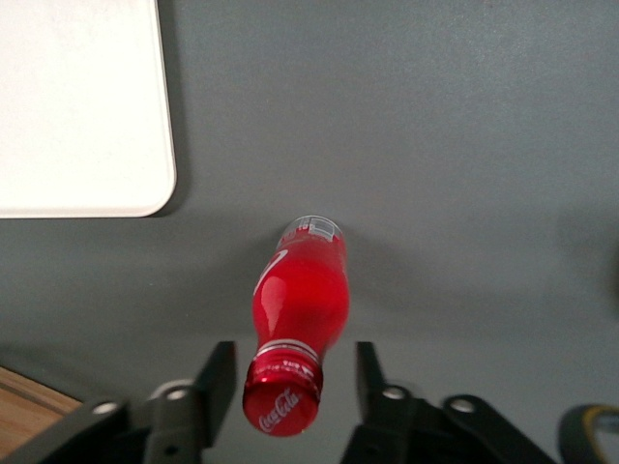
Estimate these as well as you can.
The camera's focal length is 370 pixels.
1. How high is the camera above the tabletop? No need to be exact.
Approximately 28 centimetres
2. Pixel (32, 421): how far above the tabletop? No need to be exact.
Approximately 3 centimetres
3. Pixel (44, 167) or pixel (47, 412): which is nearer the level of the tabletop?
Pixel (44, 167)
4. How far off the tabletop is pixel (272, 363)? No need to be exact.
Approximately 17 centimetres
